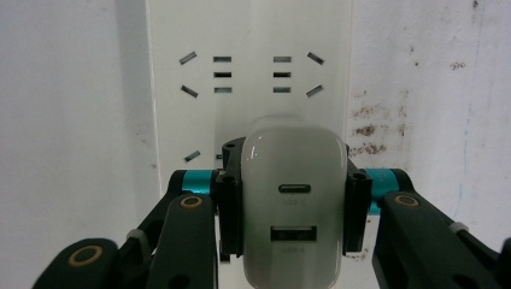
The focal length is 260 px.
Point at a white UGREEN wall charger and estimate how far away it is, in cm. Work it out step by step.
Location: (293, 157)
Edge pixels: (244, 202), (342, 202)
Size in the image = 342 - 244 = 98 px
Actual size ≈ 3.0 cm
Depth = focal length * actual size / size in the image = 260 * 3.0 / 98 = 8.0 cm
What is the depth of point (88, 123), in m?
0.140
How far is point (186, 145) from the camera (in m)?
0.115
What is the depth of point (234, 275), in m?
0.112
